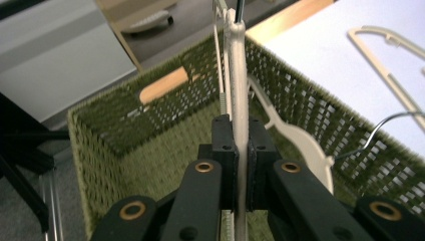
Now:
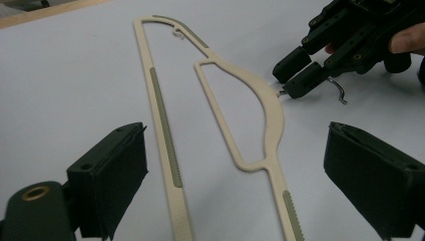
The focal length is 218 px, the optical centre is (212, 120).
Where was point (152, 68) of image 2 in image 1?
[390, 75]
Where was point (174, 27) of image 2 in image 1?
[387, 36]
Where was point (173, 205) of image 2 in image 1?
out of view
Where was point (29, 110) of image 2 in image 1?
hidden
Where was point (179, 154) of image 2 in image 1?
out of view
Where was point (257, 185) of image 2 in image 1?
out of view
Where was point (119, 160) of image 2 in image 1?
on the gripper
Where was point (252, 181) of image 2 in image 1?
out of view
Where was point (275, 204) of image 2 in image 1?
out of view
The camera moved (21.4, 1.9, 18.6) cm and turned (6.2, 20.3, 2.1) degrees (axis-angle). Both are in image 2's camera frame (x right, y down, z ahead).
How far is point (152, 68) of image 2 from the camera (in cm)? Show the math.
Same point in image 1: (390, 75)
Lens distortion: small
Without the rotation = (390, 75) rotated by (-6.2, -20.3, -2.1) degrees = (284, 101)
Parallax in x = 284 - 152 = 132 px
Pixels from centre = 284 - 212 = 72 px
Depth = (focal length * move right - pixels from centre * move ahead) / parallax = (218 * 21.4 - 72 * 18.6) / 132 = (4665.2 - 1339.2) / 132 = 3326 / 132 = 25.2 cm
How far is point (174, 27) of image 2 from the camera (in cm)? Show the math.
Same point in image 1: (387, 36)
Lens distortion: small
Without the rotation = (387, 36) rotated by (-6.2, -20.3, -2.1) degrees = (280, 70)
Parallax in x = 280 - 174 = 106 px
Pixels from centre = 280 - 212 = 68 px
Depth = (focal length * move right - pixels from centre * move ahead) / parallax = (218 * 21.4 - 68 * 18.6) / 106 = (4665.2 - 1264.8) / 106 = 3400.4 / 106 = 32.1 cm
